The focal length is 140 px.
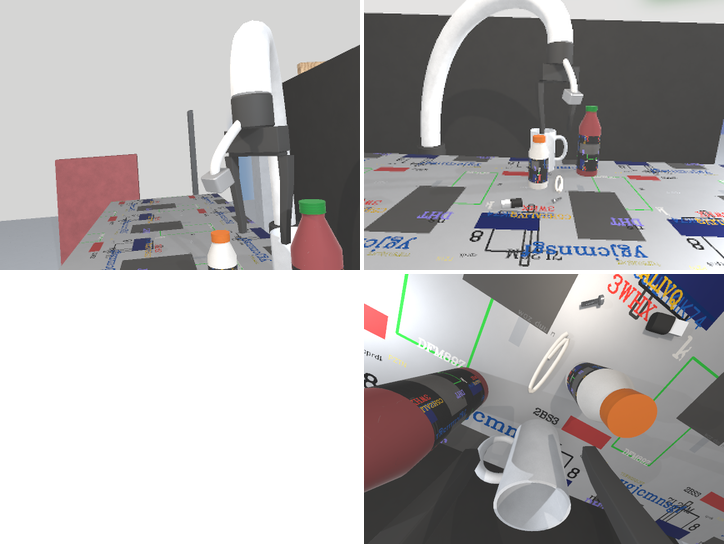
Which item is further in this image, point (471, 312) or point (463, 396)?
point (471, 312)

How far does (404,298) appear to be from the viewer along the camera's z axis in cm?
16.3

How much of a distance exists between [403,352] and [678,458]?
17.95 inches

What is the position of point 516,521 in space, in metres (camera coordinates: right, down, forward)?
(-0.029, 0.116, 0.148)

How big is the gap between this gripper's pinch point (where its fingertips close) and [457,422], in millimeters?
81

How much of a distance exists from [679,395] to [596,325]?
0.531ft

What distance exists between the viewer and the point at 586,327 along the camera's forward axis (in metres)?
0.18

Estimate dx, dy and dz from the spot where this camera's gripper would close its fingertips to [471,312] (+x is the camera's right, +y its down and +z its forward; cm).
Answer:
(-7.6, -14.5, 6.8)

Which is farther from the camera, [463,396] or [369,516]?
[369,516]

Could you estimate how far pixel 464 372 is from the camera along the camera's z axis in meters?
0.17

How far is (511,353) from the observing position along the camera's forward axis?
0.612ft

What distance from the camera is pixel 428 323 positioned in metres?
0.17

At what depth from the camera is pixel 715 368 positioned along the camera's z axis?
0.643ft

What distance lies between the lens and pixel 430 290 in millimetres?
160

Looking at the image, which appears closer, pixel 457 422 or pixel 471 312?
pixel 457 422

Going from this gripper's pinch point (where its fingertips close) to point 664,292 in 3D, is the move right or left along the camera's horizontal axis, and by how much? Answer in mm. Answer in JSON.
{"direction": "right", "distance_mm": 146}

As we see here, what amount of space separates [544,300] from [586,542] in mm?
771

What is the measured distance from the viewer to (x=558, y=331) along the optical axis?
0.18 m

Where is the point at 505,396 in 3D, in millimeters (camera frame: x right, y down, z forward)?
(-57, -18, 209)

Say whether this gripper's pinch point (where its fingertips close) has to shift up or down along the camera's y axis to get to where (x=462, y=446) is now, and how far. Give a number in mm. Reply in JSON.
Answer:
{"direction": "down", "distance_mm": 32}

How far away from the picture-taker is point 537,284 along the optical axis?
159 mm

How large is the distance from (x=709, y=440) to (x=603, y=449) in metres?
0.18

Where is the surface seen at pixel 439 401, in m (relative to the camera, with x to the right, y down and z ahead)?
(-0.081, -0.006, 0.113)

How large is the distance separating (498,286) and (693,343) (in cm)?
24.8

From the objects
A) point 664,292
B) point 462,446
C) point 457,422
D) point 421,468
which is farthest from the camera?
point 421,468

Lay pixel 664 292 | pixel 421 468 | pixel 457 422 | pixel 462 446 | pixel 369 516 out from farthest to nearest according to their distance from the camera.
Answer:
pixel 421 468, pixel 369 516, pixel 462 446, pixel 664 292, pixel 457 422

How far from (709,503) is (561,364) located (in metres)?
0.43
